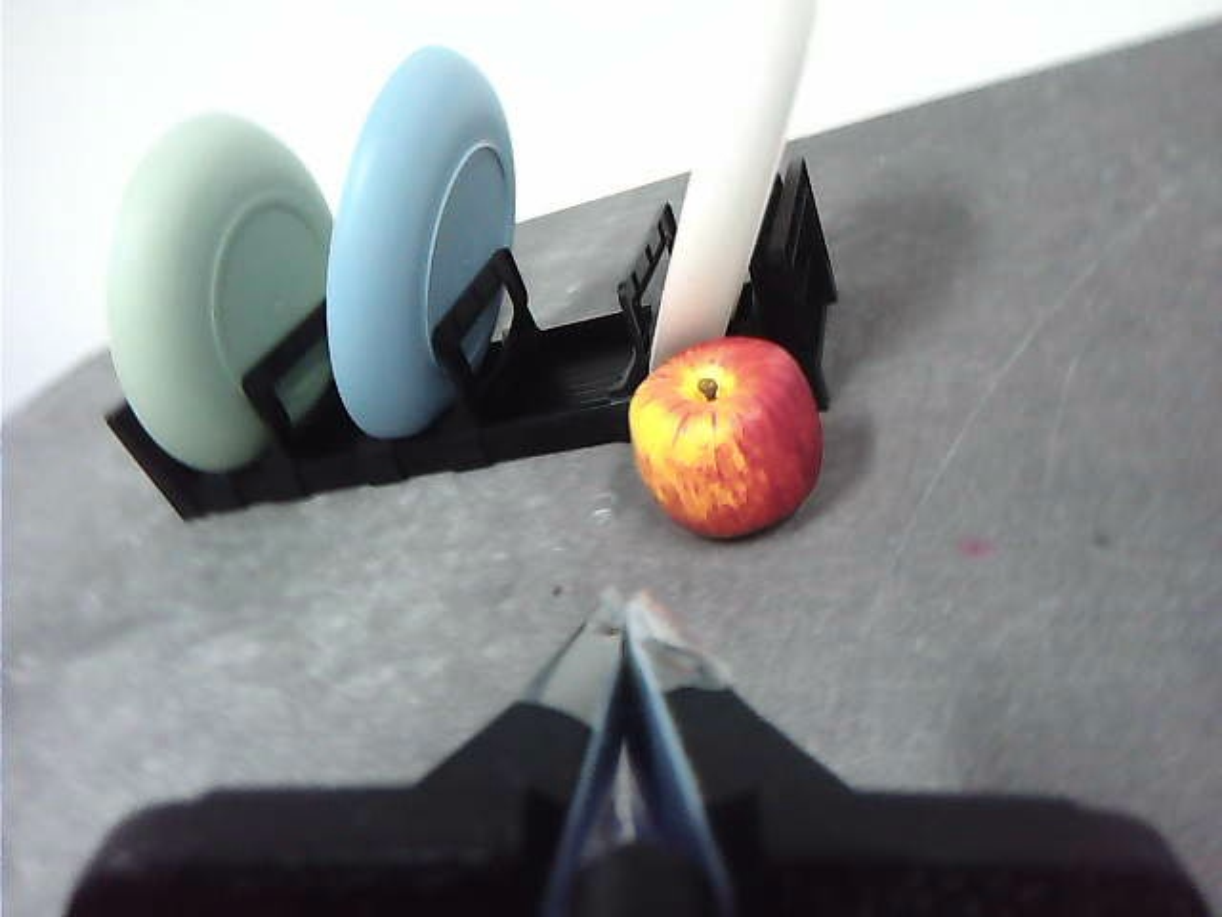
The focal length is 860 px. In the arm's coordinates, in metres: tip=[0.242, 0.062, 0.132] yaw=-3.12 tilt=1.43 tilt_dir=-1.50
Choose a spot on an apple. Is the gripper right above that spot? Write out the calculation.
Apple: pixel (722, 421)
Going straight down, the gripper lands: below the image
Offset right in the image ≈ 0.016 m
Offset up in the image ≈ 0.159 m
Image right, in the arm's axes = (cos(yaw), sin(yaw)) = (cos(-3.12), sin(-3.12)) = (-1.000, -0.022)
Image up, in the arm's axes = (-sin(yaw), cos(yaw)) = (0.022, -1.000)
Move = offset right × image right + offset up × image up = 0.016 × (-1.000, -0.022) + 0.159 × (0.022, -1.000) = (-0.013, -0.159) m
Target = tip + move = (0.242, 0.062) + (-0.013, -0.159) = (0.229, -0.097) m
Length of the move = √((-0.013)² + (-0.159)²) = 0.160 m
Lined up (within 0.02 m)? 0.160 ≥ 0.02, so no
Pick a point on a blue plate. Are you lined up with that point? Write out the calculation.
Blue plate: pixel (426, 205)
Going straight down, the gripper lands: below the image
Offset right in the image ≈ -0.080 m
Offset up in the image ≈ 0.273 m
Image right, in the arm's axes = (cos(yaw), sin(yaw)) = (cos(-3.12), sin(-3.12)) = (-1.000, -0.022)
Image up, in the arm's axes = (-sin(yaw), cos(yaw)) = (0.022, -1.000)
Move = offset right × image right + offset up × image up = -0.080 × (-1.000, -0.022) + 0.273 × (0.022, -1.000) = (0.086, -0.271) m
Target = tip + move = (0.242, 0.062) + (0.086, -0.271) = (0.328, -0.209) m
Length of the move = √(0.086² + (-0.271)²) = 0.284 m
Lined up (within 0.02 m)? 0.284 ≥ 0.02, so no
